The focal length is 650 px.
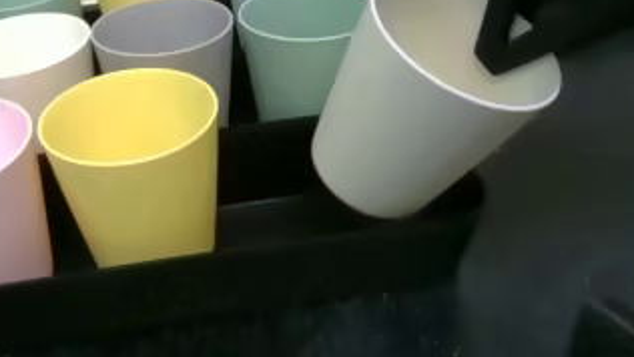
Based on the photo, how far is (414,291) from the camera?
0.30 metres

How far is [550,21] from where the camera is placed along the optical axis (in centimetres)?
23.0

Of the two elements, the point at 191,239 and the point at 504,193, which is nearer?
the point at 191,239

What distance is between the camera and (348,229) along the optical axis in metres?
0.33

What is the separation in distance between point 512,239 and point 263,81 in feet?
0.49

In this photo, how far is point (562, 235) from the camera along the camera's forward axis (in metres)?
0.33

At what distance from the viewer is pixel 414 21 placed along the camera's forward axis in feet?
0.87

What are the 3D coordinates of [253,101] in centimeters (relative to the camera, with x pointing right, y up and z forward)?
(-3.9, 4.7, 39.2)

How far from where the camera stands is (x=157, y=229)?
0.26 meters

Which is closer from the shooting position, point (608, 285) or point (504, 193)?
point (608, 285)

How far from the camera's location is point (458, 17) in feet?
0.87

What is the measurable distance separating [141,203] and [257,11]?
0.17 m

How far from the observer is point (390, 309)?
0.29 m

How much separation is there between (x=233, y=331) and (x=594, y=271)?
16.4cm

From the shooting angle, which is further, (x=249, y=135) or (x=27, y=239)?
(x=249, y=135)

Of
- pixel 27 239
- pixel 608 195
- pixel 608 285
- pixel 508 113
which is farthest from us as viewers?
pixel 608 195

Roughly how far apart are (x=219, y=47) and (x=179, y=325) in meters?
0.14

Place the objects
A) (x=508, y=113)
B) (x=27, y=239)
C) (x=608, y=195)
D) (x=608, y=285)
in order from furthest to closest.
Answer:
(x=608, y=195), (x=608, y=285), (x=27, y=239), (x=508, y=113)

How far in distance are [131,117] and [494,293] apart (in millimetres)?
179

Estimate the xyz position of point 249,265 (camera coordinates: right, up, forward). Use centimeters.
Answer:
(-2.9, -3.6, 27.2)

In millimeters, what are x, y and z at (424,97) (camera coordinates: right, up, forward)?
(36, 28, 229)

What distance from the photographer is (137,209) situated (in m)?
0.25

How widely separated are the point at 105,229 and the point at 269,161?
4.19 inches
